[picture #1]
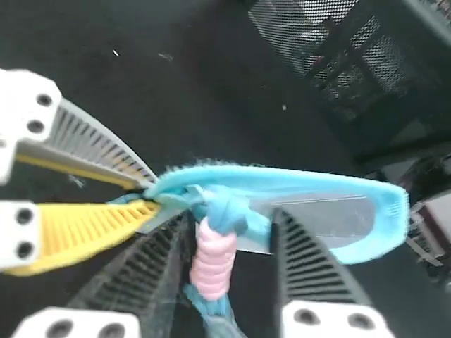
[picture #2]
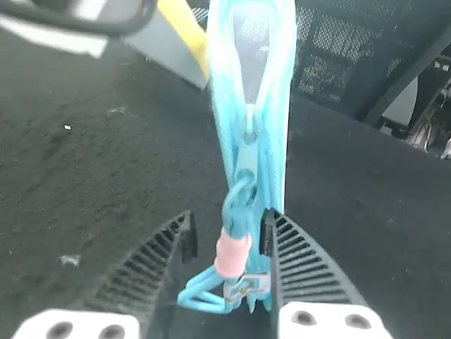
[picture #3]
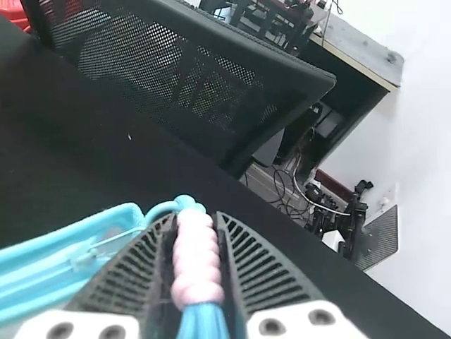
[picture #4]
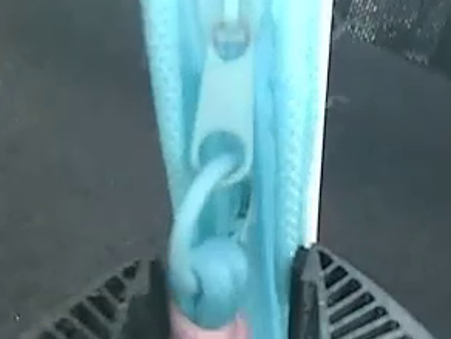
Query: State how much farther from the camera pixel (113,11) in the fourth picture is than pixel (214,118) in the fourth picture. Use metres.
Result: Around 0.294 m
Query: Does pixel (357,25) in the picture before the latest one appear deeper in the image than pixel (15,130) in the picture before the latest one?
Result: Yep
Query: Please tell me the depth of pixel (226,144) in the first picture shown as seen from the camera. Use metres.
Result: Around 0.387 m
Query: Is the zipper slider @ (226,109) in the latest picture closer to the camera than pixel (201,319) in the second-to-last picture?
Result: Nope
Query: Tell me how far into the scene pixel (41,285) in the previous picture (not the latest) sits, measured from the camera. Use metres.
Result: Around 0.168 m
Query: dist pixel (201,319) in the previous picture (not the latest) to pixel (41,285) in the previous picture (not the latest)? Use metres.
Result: Around 0.116 m
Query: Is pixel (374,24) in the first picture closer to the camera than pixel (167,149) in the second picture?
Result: Nope
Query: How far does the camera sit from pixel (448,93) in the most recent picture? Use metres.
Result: Around 0.399 m
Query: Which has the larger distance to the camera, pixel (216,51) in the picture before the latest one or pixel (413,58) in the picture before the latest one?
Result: Pixel (413,58) in the picture before the latest one
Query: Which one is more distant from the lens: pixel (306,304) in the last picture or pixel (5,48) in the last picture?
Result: Pixel (5,48) in the last picture
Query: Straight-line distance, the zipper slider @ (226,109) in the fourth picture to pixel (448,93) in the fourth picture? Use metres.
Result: Around 0.306 m
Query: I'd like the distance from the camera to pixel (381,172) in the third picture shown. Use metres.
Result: Around 1.399 m
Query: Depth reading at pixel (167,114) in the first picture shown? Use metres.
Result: Around 0.372 m
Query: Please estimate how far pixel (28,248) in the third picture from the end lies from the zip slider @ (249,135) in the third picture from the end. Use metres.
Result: Around 0.235 m
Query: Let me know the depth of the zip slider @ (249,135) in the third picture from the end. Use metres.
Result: Around 0.132 m
